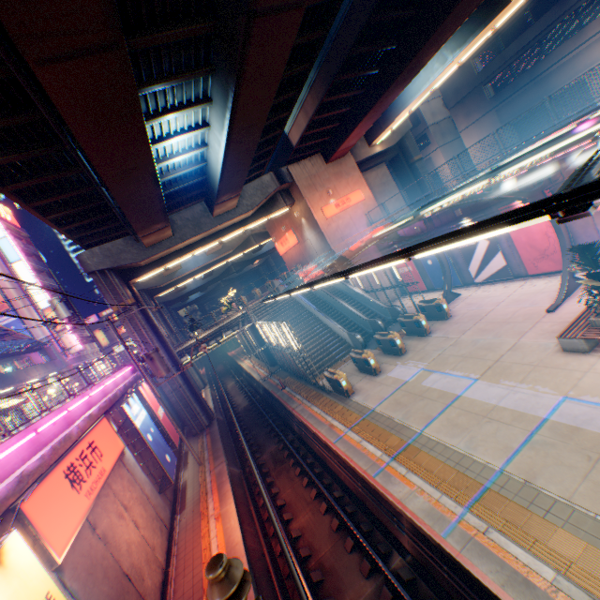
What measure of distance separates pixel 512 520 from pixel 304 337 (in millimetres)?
17676

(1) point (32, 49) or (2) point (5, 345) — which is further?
(2) point (5, 345)

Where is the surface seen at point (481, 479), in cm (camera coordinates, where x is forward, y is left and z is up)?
(798, -483, -478)

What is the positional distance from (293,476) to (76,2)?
16.9 m

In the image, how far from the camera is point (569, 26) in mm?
26047

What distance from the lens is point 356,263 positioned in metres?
27.1

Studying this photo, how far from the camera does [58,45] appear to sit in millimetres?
6418

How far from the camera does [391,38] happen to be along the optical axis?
1612 centimetres

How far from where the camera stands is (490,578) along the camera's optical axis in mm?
6008

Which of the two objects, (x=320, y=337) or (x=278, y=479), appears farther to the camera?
(x=320, y=337)

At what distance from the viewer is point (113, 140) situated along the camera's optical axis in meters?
9.94

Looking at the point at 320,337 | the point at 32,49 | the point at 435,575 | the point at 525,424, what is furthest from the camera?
the point at 320,337

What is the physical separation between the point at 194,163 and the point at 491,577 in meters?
20.3

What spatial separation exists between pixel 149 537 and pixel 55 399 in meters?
29.1

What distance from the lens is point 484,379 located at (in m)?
11.5

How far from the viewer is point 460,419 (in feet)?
33.7

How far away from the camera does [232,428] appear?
76.7ft

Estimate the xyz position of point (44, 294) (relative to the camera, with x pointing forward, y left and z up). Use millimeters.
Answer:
(39781, 33876, 684)

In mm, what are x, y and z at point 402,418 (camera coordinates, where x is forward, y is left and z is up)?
(11898, -4071, -4704)

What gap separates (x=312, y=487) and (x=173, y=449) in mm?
9572

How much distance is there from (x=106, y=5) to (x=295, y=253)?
27587mm

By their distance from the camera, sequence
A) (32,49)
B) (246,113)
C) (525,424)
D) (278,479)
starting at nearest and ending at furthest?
(32,49)
(525,424)
(246,113)
(278,479)

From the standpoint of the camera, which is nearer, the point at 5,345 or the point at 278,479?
the point at 278,479
